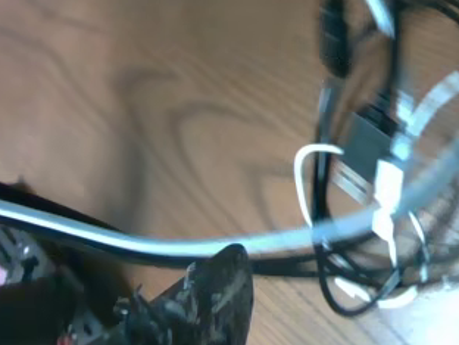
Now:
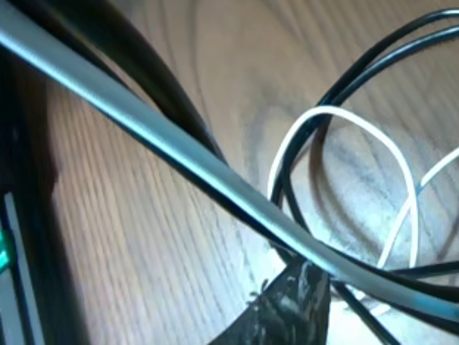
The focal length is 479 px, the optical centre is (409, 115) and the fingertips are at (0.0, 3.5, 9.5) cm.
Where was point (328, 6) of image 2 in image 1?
[261, 87]
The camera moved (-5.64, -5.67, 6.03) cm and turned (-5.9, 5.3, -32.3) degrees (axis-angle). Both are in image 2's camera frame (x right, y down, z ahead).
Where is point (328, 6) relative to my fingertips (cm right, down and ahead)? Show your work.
In image 1: (261, 87)
Lens distortion: small
Without the rotation = (261, 87) rotated by (5.9, -5.3, 32.3) degrees = (264, -54)
Shift in x = 264 - 328 = -64 px
Pixels from centre = 264 - 409 = -145 px
Depth = (focal length * move right - pixels from centre * move ahead) / shift = (479 * (-5.64) - (-145) * 6.03) / (-64) = (-2701.56 - (-874.35)) / (-64) = -1827.21 / (-64) = 28.6 cm
Right of the camera = (x - centre x) * depth / focal length = (328 - 409) * 28.6 / 479 = -4.8 cm
Down from the camera = (y - centre y) * depth / focal length = (6 - 115) * 28.6 / 479 = -6.5 cm
Offset = (right, down, depth) - fingertips = (-4.8, -6.5, 28.6) - (0.0, 3.5, 9.5) = (-4.8, -10.0, 19.1) cm
Would closing now pinch that exact spot? no
